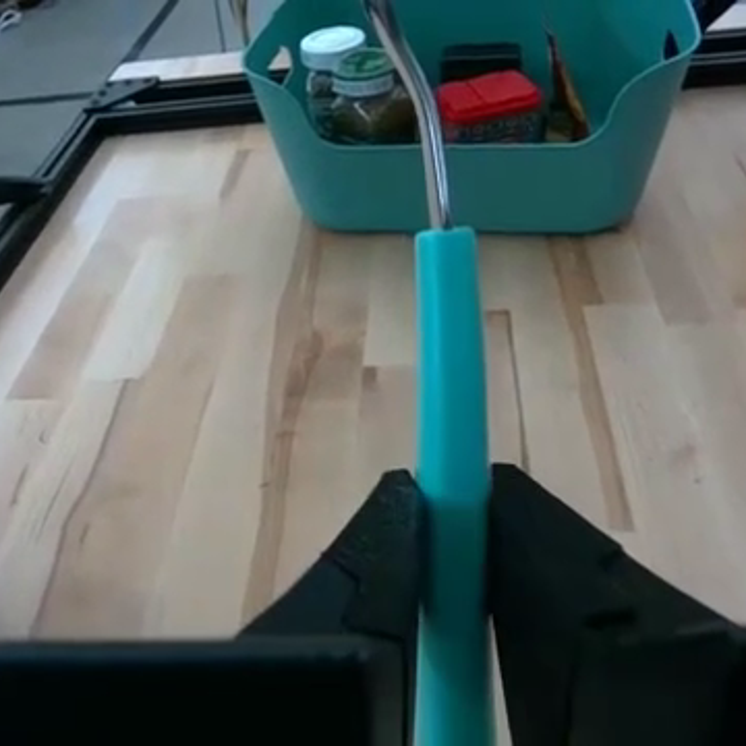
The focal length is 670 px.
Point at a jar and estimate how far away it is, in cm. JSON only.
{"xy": [371, 104], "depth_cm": 42.7}
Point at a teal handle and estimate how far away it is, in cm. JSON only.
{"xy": [450, 670], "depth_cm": 8.9}
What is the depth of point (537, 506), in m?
0.089
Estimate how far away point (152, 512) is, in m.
0.333
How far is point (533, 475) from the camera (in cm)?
32.4
